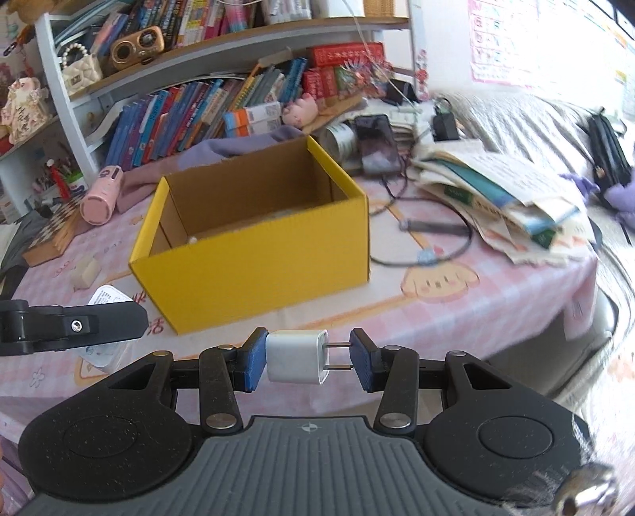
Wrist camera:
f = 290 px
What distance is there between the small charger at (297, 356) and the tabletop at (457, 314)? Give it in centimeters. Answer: 24.4 cm
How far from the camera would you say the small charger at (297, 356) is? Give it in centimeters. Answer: 12.5 cm
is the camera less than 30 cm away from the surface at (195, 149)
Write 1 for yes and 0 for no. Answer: 0
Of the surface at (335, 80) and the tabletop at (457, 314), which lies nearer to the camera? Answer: the tabletop at (457, 314)
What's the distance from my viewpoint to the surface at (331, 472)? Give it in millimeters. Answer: 43 mm
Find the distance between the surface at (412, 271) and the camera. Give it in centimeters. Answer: 35.3 cm
